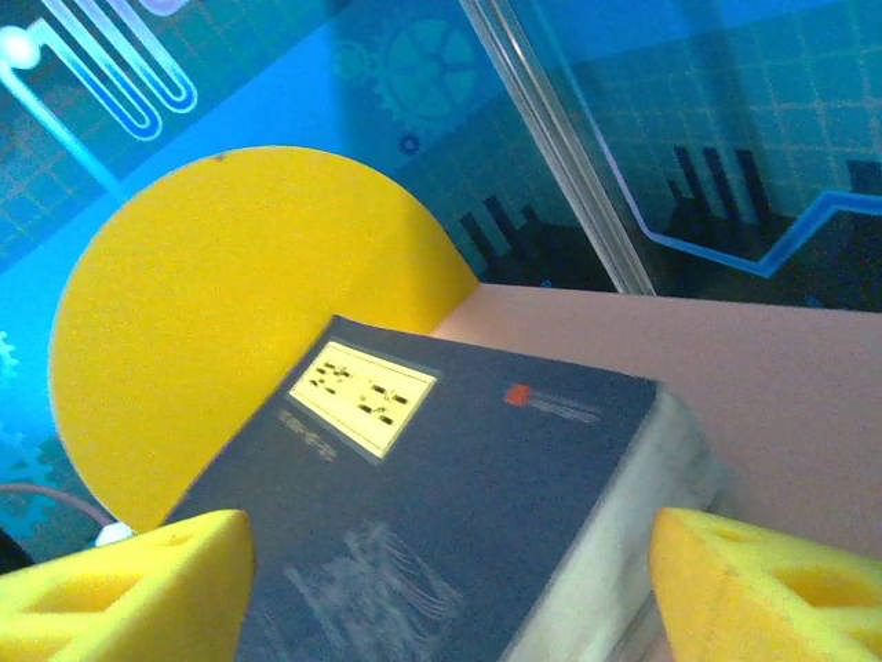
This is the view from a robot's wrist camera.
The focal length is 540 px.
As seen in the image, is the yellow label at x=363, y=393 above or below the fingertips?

The yellow label at x=363, y=393 appears above the fingertips in the image.

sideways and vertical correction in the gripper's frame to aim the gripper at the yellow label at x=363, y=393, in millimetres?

Move the gripper 31 millimetres to the left and 33 millimetres down.

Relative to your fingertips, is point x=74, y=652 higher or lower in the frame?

Point x=74, y=652 is lower in the frame.

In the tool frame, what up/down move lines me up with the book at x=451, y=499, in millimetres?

The up/down move of the end effector in its own frame that lines it up with the book at x=451, y=499 is 22 millimetres down.

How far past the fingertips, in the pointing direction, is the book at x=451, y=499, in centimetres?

About 3.2 centimetres along the axis.

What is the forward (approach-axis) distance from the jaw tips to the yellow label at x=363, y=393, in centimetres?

Looks like 9.8 centimetres.

